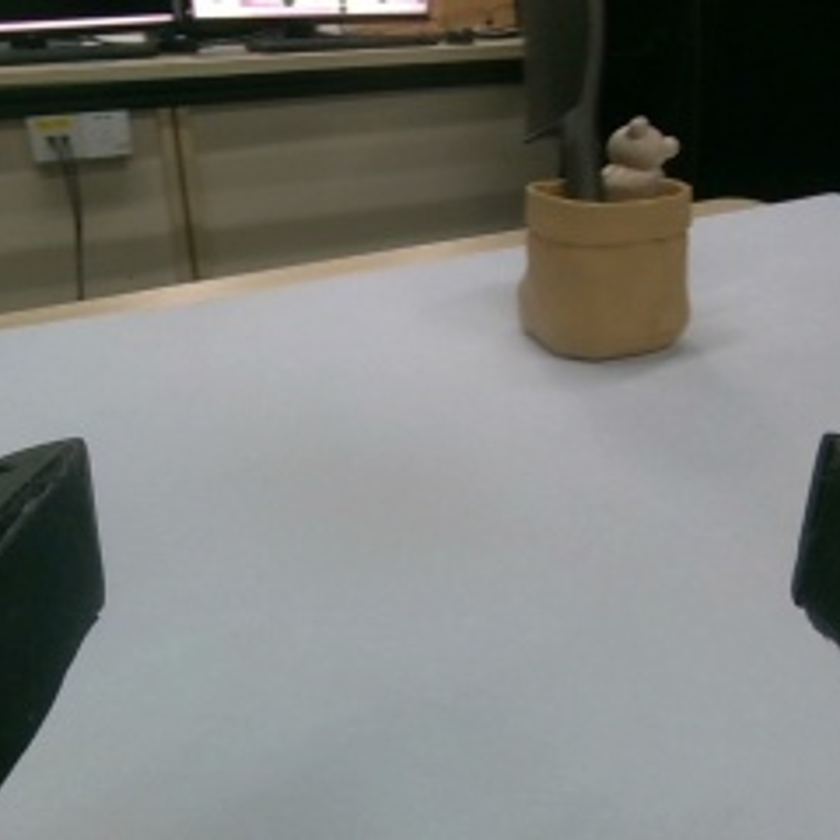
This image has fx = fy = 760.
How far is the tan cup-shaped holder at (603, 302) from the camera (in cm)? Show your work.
Real size: about 7.3 cm
Edge pixels: (530, 266), (684, 271)
Apparent size = sqrt((684 - 530)^2 + (271 - 266)^2) = 154 px
Depth = focal length * real size / apparent size = 760 * 7.3 / 154 = 36.0 cm
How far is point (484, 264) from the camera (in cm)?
50.7
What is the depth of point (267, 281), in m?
0.561
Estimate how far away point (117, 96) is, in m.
1.326
